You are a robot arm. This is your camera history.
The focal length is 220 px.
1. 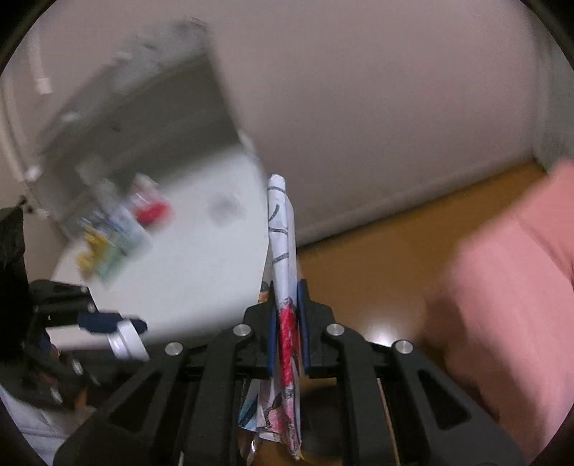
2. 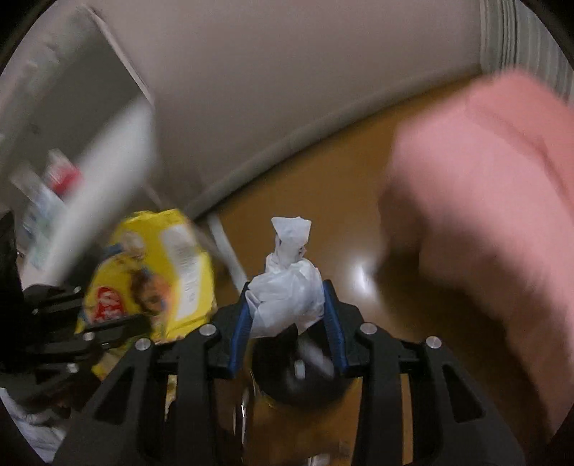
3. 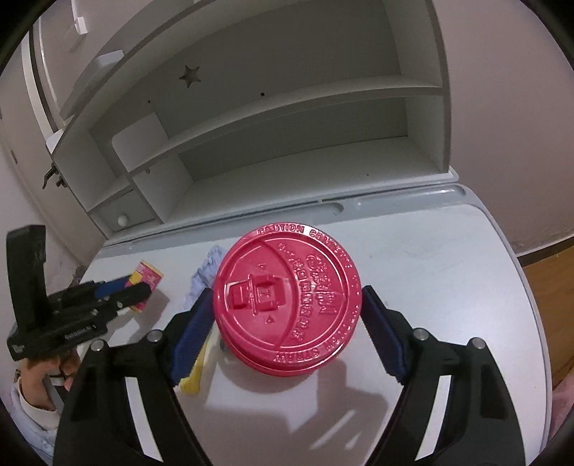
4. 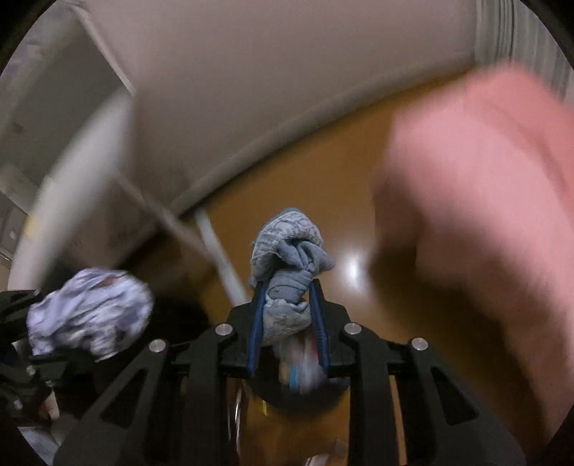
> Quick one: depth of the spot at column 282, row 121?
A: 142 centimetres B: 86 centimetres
B
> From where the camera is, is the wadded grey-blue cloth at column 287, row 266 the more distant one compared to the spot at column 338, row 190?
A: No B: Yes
A
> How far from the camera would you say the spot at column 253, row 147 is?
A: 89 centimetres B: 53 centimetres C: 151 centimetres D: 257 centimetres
A
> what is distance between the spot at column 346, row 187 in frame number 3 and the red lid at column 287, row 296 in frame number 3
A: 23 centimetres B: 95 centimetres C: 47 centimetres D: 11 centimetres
A
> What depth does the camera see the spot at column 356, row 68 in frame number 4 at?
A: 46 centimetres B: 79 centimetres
B
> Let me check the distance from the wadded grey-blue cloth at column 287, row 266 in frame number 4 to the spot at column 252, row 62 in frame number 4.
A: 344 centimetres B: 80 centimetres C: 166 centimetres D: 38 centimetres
B
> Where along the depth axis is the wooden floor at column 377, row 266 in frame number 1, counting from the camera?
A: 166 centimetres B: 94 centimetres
B
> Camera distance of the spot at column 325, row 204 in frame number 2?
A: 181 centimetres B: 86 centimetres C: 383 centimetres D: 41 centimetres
B
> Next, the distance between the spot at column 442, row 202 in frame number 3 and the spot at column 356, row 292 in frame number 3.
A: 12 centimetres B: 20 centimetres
B
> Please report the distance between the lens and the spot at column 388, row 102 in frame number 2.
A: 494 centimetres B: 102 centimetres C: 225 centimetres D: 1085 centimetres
B
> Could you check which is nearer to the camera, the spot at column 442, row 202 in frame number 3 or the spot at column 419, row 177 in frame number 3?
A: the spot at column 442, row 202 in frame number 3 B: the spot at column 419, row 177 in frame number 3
A
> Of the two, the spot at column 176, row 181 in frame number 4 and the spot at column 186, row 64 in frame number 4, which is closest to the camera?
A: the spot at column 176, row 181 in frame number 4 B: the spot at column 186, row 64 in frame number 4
B
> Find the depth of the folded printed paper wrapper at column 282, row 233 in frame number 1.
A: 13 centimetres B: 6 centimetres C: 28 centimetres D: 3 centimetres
A
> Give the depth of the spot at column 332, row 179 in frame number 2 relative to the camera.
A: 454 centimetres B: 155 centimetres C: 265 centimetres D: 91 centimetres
D
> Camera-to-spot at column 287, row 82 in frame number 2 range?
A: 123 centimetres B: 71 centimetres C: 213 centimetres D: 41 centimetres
B
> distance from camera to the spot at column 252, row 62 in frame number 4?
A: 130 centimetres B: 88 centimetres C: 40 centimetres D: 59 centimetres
D
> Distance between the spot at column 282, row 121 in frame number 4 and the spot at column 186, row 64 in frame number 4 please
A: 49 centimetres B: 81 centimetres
A
